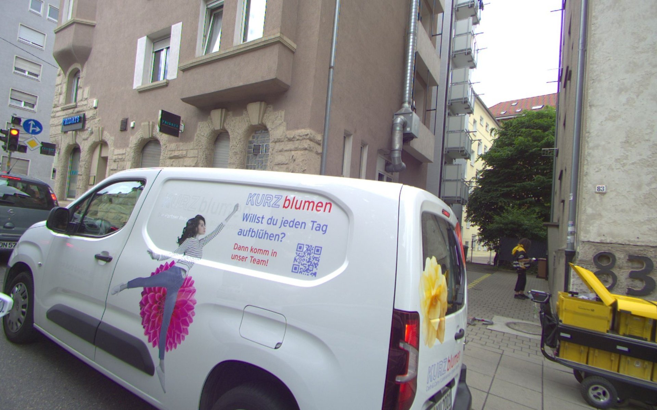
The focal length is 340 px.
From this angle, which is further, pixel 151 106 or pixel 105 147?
pixel 105 147

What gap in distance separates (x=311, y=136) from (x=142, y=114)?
7.26 meters

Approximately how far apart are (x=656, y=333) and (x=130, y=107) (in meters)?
14.4

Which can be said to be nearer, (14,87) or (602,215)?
(602,215)

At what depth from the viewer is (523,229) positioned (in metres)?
17.7

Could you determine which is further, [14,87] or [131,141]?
[14,87]

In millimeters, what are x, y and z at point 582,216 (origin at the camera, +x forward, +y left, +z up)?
(5097, -3806, -29)

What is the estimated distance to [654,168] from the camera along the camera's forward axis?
14.8 feet

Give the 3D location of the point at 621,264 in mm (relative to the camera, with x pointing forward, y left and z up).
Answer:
(4562, -3945, -656)

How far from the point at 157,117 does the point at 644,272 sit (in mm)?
12329

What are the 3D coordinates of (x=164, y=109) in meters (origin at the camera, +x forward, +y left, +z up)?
(10.82, 5.32, 3.24)

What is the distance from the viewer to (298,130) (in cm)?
780

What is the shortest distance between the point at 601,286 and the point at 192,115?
33.2ft

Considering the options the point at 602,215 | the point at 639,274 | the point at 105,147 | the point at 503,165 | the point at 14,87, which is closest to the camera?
the point at 639,274

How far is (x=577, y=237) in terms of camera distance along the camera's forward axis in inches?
212

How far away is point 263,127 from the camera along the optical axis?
865cm

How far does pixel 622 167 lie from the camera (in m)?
4.71

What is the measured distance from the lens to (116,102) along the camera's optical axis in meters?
12.5

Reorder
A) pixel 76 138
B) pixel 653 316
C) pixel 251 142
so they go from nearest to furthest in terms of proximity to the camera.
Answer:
pixel 653 316 → pixel 251 142 → pixel 76 138

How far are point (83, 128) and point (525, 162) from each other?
2439 cm

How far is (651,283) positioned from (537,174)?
1922 centimetres

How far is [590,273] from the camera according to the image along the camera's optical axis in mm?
4563

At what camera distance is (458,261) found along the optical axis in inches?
83.5
